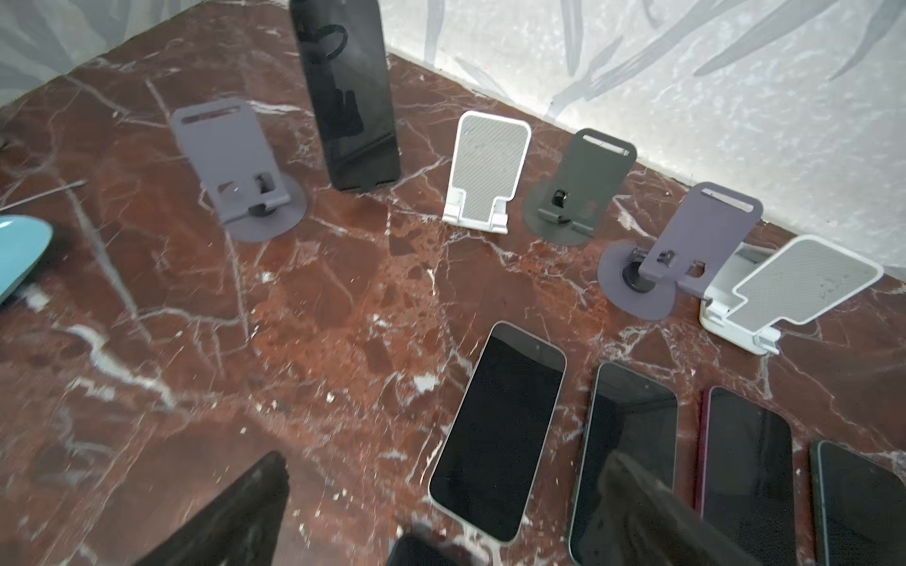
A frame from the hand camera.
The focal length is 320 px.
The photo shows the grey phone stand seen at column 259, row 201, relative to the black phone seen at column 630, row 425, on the left.
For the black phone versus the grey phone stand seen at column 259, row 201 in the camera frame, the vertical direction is down.
